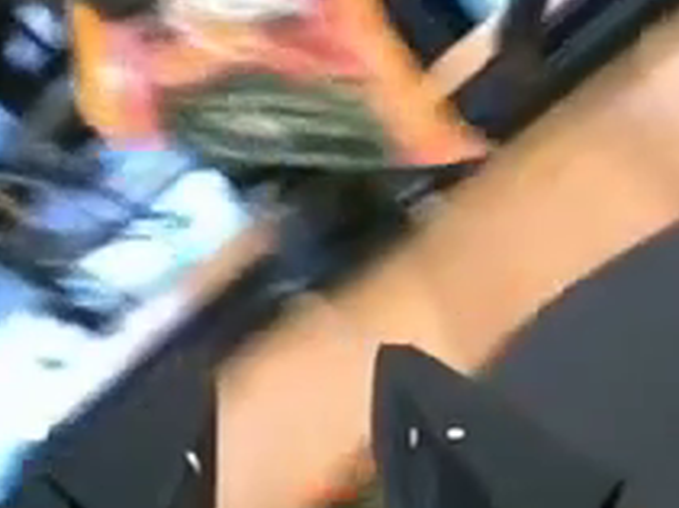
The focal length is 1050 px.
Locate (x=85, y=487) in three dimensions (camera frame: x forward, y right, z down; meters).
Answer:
(0.074, -0.018, 0.017)

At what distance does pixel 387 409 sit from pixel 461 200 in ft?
2.003

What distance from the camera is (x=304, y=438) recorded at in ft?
2.136

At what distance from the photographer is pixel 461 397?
9.6 cm

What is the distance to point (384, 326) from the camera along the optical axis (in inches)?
26.45

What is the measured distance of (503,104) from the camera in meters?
0.701

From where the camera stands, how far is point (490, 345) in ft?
1.924

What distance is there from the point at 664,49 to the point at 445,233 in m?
0.170

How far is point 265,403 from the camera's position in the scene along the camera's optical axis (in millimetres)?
708

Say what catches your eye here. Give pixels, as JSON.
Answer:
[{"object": "sachet", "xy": [255, 72]}]

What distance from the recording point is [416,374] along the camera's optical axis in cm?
10.1

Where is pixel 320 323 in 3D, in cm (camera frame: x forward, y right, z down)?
(73.0, -1.6, 4.8)

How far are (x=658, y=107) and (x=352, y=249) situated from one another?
0.228 metres

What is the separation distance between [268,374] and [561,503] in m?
0.662

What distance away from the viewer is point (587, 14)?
70.2 centimetres
